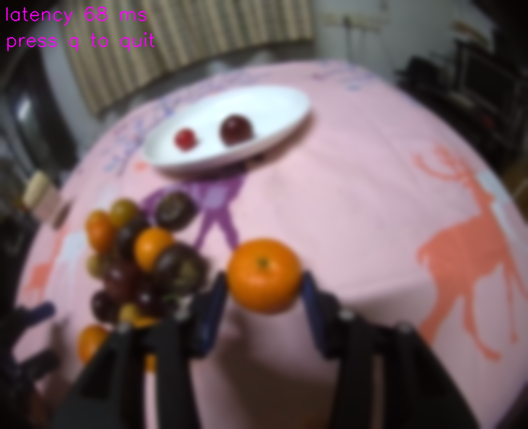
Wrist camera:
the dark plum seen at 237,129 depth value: 8.3 in
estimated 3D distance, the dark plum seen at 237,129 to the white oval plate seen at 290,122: 2.4 in
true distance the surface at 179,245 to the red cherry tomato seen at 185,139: 7.1 in
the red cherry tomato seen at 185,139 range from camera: 9.6 in
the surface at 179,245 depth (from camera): 5.1 in
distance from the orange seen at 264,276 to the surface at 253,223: 2.8 in
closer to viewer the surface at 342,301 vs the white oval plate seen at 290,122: the surface at 342,301
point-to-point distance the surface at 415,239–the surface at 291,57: 45.1 in
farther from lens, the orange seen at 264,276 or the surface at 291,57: the surface at 291,57
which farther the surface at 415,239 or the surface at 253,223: the surface at 253,223
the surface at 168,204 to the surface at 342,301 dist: 6.6 in
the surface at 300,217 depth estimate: 6.4 in
